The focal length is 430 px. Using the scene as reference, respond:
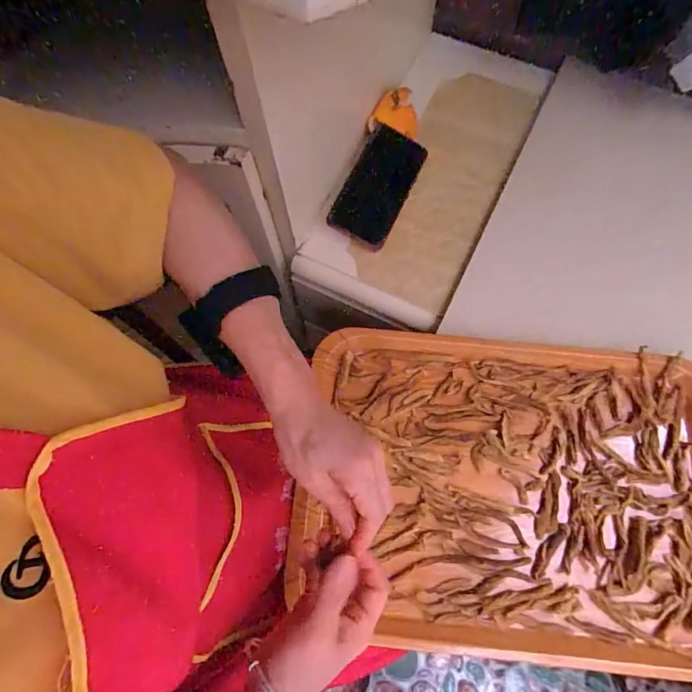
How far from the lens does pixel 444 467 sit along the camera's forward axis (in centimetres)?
42.9

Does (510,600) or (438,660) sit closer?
(510,600)

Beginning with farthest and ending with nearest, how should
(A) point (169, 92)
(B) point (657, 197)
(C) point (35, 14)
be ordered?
(B) point (657, 197)
(A) point (169, 92)
(C) point (35, 14)

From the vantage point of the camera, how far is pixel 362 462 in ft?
0.911

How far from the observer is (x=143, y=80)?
35.8cm

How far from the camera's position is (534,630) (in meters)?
0.377

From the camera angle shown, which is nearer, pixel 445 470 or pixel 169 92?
pixel 169 92

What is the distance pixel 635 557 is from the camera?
400 millimetres

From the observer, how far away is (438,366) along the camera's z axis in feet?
1.550

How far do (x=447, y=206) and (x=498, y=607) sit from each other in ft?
1.522

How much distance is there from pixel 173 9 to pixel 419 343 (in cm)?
34.0

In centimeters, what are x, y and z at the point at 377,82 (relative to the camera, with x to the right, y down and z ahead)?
(4.6, -37.9, 64.6)

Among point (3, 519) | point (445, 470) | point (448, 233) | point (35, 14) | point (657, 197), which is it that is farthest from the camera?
point (657, 197)

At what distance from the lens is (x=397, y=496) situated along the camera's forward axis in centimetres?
42.0

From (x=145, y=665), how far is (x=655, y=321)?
0.983 meters

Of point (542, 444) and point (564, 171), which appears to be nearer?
point (542, 444)

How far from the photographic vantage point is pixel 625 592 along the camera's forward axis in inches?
15.27

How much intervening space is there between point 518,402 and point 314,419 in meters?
0.263

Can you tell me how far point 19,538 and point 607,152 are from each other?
2.680 ft

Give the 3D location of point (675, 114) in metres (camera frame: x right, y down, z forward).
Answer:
(0.450, -0.313, 0.603)

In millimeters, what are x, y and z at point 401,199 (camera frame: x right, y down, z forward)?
(73, -187, 566)

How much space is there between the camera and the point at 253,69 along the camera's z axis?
33.7 centimetres

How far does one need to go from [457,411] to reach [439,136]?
0.405m
